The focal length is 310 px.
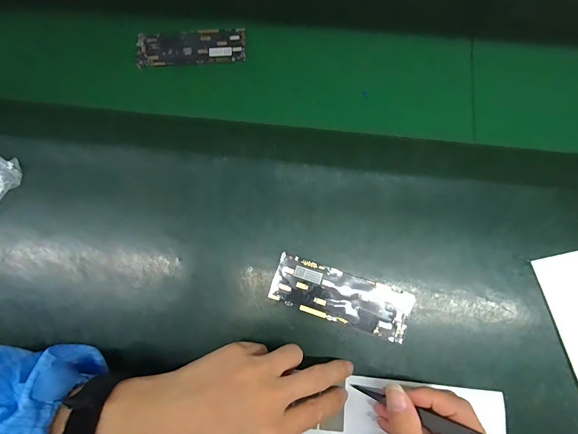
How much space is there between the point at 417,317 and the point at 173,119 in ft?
0.992

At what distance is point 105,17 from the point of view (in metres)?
0.971

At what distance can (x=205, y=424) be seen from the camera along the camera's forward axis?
19.4 centimetres

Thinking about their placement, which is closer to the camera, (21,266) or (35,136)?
(21,266)

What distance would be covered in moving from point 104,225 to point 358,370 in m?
0.275

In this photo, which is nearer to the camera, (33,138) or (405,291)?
(405,291)

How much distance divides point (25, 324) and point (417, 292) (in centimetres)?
35.8

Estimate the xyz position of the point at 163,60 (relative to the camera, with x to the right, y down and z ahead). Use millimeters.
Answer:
(-142, -177, 351)

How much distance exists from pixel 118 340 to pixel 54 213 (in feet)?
0.470

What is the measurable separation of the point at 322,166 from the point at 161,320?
21.1 centimetres

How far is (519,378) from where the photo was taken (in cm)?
26.5

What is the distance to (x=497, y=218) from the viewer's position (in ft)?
0.972

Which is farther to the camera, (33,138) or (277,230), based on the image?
(33,138)

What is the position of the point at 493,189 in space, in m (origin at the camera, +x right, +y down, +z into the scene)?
(0.201, -0.027, 0.303)

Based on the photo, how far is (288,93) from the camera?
432 mm

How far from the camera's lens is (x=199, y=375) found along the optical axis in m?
0.211

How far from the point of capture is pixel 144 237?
30.0 cm

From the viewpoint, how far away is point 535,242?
0.946 ft

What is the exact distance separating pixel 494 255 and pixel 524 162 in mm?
101

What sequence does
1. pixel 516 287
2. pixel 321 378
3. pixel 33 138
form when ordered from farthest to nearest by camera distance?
pixel 33 138 → pixel 516 287 → pixel 321 378

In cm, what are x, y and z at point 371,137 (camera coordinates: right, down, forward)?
(8.3, -7.9, 30.9)

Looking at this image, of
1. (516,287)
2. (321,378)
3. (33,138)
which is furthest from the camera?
(33,138)

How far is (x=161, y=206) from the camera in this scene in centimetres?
30.6
